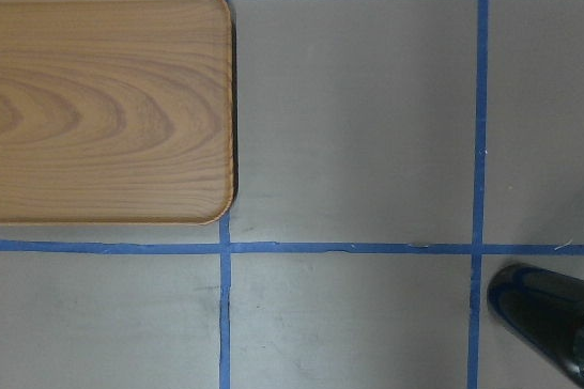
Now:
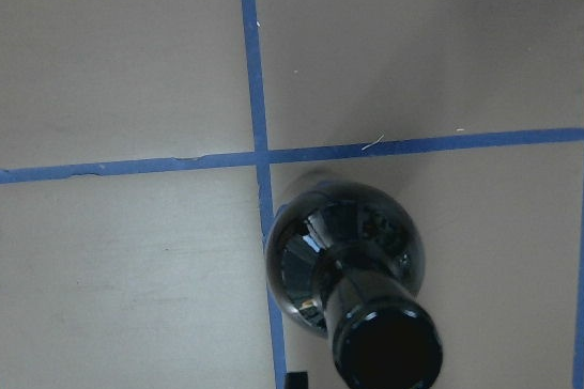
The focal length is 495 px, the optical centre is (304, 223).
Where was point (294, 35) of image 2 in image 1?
[511, 162]
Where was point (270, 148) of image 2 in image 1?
[484, 242]
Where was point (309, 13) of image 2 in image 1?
[524, 147]
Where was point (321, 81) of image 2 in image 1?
[528, 196]
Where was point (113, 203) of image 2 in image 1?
[356, 275]
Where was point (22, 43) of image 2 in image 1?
[309, 151]
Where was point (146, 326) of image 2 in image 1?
[365, 376]
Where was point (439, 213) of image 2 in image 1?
out of view
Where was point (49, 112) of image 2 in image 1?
[319, 202]
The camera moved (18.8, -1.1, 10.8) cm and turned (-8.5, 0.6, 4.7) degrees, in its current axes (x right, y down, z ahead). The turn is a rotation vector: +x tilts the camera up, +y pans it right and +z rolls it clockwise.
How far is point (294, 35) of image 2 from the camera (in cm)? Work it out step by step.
Same point in image 1: (511, 162)
Lens distortion: small
With the camera's turn undone = (511, 162) rotated by (8.5, -0.6, -4.7) degrees = (503, 69)
Disparity in x = 503 − 294 = 209 px
Pixels from centre = 503 − 304 = 199 px
Depth = (focal length × move right − pixels from centre × move ahead) ÷ disparity = (495 × 18.8 − 199 × 10.8) ÷ 209 = (9306 − 2149.2) ÷ 209 = 7156.8 ÷ 209 = 34.2 cm
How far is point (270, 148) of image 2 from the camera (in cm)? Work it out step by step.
Same point in image 1: (484, 242)
Lens distortion: small
With the camera's turn undone = (484, 242) rotated by (8.5, -0.6, -4.7) degrees = (477, 154)
Disparity in x = 477 − 270 = 207 px
Pixels from centre = 477 − 304 = 173 px
Depth = (focal length × move right − pixels from centre × move ahead) ÷ disparity = (495 × 18.8 − 173 × 10.8) ÷ 207 = (9306 − 1868.4) ÷ 207 = 7437.6 ÷ 207 = 35.9 cm
